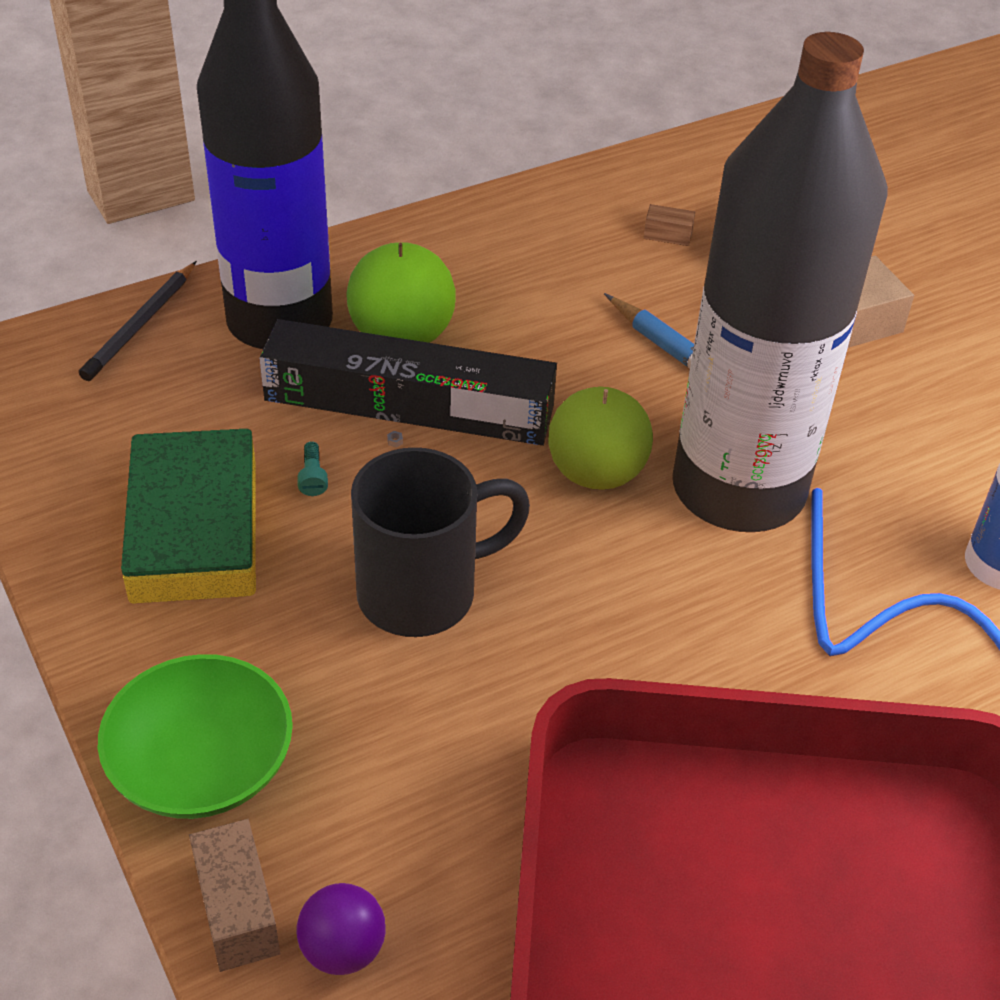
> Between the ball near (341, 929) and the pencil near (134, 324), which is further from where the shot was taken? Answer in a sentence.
Of the pencil near (134, 324) and the ball near (341, 929), the one sitting further away is the pencil.
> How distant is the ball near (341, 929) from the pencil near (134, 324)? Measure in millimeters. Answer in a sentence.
The distance separating the pencil near (134, 324) and the ball near (341, 929) is roughly 505 mm.
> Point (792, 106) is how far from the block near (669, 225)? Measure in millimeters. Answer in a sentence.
Measured point to point, the block near (669, 225) and point (792, 106) are 372 mm apart.
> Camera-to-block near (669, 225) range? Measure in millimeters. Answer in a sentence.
Measured from the camera, the block near (669, 225) is 1135 mm away.
